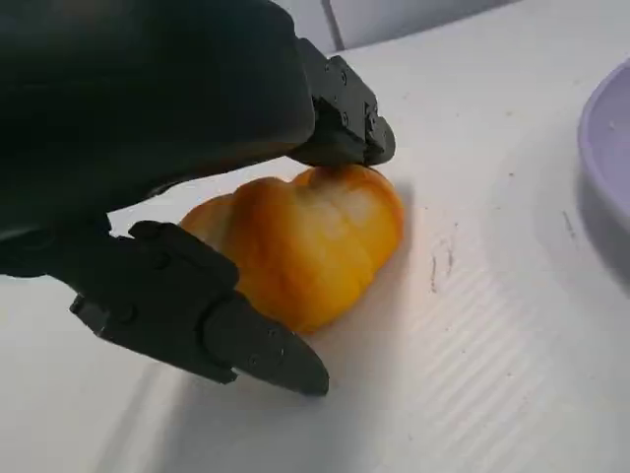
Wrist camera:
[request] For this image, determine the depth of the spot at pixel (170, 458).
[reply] Estimated at 14.4 cm.
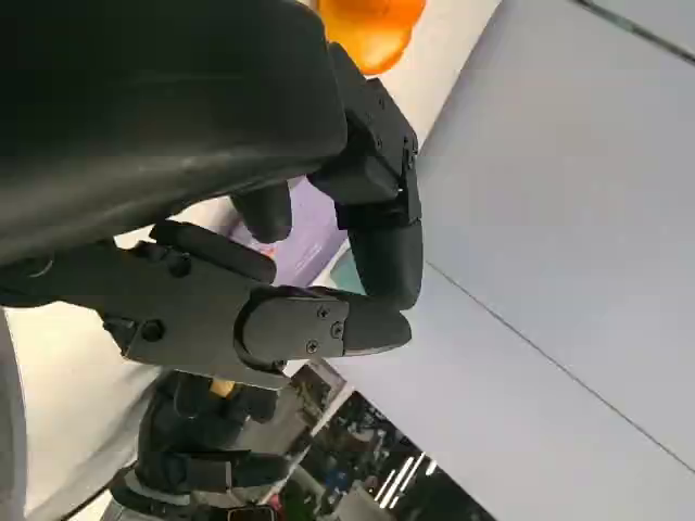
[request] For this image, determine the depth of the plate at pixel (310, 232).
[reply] Estimated at 42.4 cm.
